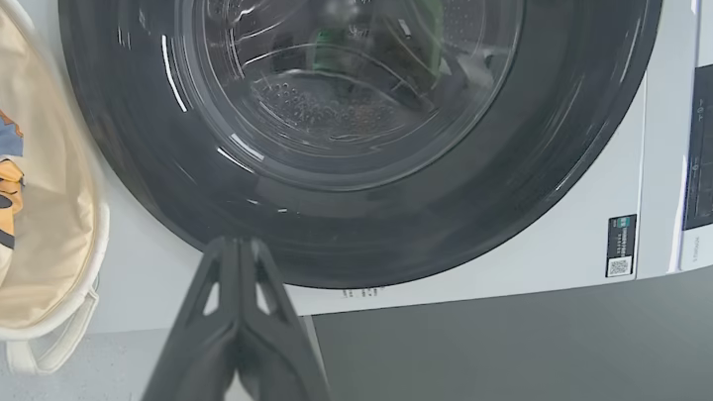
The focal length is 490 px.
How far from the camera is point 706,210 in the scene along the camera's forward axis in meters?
0.502

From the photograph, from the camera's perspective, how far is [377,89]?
47.7 centimetres

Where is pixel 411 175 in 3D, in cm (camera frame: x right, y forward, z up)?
(5.0, 48.1, 2.3)

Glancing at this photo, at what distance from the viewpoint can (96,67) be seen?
0.399 metres

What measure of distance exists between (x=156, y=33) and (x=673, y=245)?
52.1 cm

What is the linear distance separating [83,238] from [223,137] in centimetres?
16.7

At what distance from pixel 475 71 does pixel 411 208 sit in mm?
134

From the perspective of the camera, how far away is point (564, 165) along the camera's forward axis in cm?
44.3

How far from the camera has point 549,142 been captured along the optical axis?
1.474 feet

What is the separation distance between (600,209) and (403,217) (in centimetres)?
18.0

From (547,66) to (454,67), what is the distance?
0.073 meters

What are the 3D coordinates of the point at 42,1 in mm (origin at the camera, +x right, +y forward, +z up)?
(-289, 402, 187)

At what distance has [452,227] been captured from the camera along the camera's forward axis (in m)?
0.483

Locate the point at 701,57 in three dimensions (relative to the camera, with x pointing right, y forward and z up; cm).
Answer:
(26.9, 43.6, 11.3)

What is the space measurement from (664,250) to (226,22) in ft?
1.533

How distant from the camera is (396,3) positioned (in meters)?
0.448

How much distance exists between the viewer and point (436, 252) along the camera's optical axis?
480 mm

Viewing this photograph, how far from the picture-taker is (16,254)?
1.337ft
